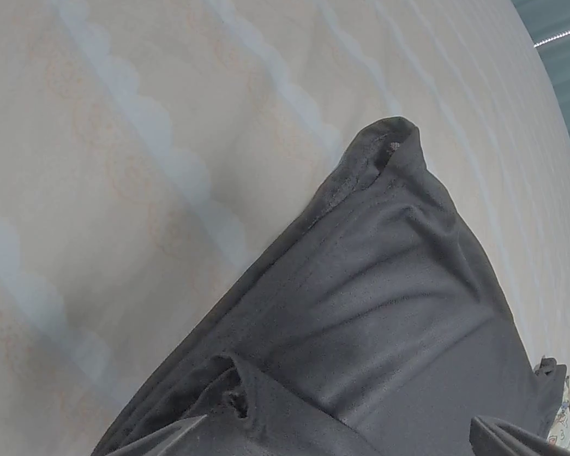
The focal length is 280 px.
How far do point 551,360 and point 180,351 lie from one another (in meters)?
0.515

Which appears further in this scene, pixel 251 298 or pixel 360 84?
pixel 360 84

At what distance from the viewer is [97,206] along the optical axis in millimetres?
107

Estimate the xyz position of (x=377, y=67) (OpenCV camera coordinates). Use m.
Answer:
(0.064, -0.125, 0.199)

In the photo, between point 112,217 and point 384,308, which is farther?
point 384,308

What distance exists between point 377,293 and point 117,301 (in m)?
0.131

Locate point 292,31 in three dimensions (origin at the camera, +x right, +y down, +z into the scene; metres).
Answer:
(0.000, -0.127, 0.170)

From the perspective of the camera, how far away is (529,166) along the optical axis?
0.343m

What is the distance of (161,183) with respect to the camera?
12.0 cm

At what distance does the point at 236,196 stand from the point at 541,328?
1.543ft

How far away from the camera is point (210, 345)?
0.360 feet

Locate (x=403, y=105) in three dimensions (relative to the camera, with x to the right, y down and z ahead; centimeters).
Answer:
(8.7, -9.8, 20.4)

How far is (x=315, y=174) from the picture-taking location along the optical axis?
0.155 meters

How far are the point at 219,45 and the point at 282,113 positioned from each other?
51mm

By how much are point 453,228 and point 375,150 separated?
7.9 cm

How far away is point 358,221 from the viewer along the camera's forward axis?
15.4 cm

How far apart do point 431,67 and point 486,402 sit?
13.40 inches

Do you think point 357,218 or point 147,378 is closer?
point 147,378

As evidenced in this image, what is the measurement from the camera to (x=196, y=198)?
0.125 m

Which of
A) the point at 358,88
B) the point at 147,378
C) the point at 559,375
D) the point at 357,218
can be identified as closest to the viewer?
the point at 147,378

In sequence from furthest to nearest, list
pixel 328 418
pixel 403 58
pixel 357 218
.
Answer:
1. pixel 403 58
2. pixel 357 218
3. pixel 328 418

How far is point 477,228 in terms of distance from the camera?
0.754 feet

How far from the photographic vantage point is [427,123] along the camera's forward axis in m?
0.216
